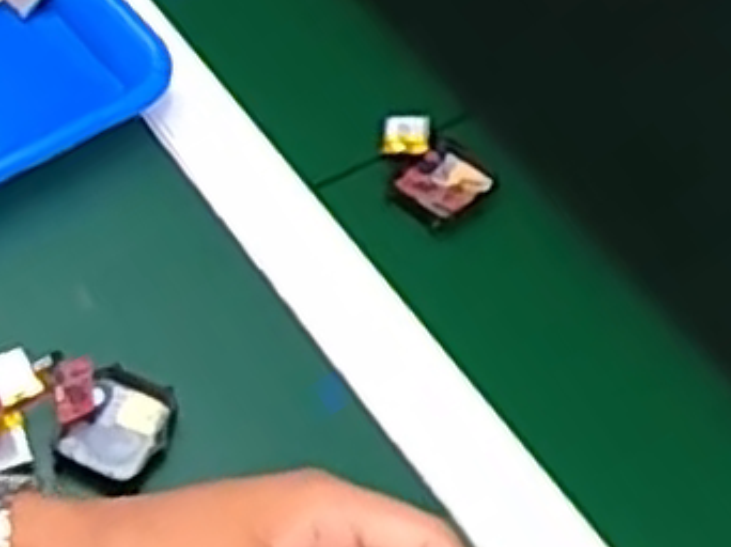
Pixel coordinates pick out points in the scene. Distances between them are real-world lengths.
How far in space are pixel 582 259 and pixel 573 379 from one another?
0.05m

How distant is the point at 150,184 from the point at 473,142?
150mm

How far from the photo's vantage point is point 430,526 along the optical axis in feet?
1.40

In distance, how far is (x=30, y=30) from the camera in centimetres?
60.4

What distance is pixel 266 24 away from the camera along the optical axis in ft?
2.27

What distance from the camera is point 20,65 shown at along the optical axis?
59.8 centimetres

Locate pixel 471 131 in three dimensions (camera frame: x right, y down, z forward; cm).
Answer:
(4.7, -6.4, 61.6)

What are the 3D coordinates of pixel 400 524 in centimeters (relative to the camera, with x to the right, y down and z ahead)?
(1.0, 7.6, 42.6)

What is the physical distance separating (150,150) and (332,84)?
15.4 centimetres

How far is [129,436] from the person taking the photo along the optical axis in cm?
50.6

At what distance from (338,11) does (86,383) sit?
27.5 centimetres

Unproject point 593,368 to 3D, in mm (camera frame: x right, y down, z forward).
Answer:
(92, 38, 580)

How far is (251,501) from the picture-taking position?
16.76 inches

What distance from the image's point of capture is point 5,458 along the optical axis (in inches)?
18.85

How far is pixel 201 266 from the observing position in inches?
22.08

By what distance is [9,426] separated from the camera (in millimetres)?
484
